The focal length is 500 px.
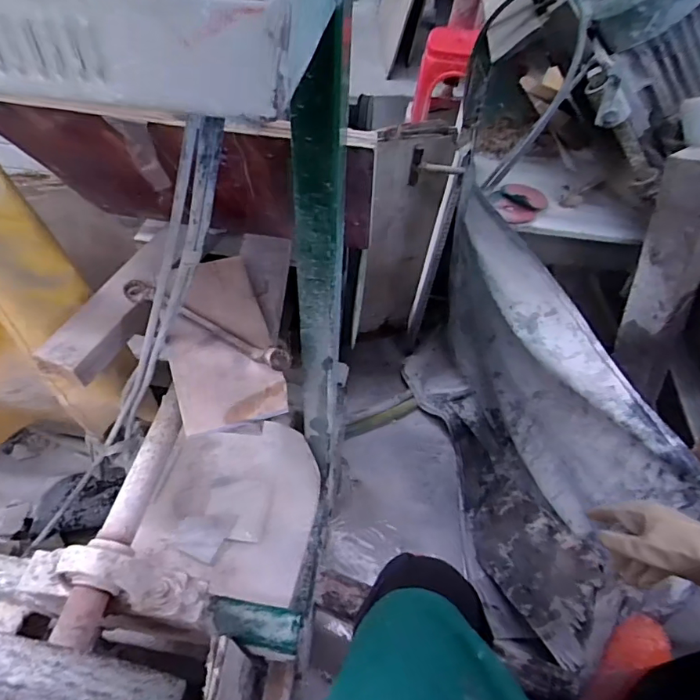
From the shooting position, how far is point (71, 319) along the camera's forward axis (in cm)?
64.9

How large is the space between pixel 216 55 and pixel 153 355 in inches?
19.23

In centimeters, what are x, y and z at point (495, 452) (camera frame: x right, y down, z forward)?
(39.6, 27.9, 136.2)

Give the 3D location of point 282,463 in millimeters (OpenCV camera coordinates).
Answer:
(-124, 209, 917)

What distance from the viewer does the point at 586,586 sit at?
95.9 cm

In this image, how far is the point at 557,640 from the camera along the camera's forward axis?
3.196 feet

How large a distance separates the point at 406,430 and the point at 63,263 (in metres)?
1.116

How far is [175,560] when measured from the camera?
806 mm

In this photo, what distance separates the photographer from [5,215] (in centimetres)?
54.0

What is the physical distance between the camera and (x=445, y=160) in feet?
3.799

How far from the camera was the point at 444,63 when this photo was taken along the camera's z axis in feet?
6.843

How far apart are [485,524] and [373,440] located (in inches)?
15.81

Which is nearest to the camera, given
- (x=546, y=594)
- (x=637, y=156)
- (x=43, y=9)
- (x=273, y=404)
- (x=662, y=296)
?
(x=43, y=9)

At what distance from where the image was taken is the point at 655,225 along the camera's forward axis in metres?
0.857

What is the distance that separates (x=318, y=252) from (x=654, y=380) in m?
0.935

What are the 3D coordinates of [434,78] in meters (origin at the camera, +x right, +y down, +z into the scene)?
(0.361, -1.162, 2.139)

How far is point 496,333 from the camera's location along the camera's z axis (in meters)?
1.060

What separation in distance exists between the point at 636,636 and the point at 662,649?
35 mm

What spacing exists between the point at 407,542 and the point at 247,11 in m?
1.314

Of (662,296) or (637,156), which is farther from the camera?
(662,296)

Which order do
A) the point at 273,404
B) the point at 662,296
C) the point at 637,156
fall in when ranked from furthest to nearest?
1. the point at 662,296
2. the point at 637,156
3. the point at 273,404

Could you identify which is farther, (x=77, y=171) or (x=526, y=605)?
(x=526, y=605)

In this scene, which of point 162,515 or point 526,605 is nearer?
point 162,515
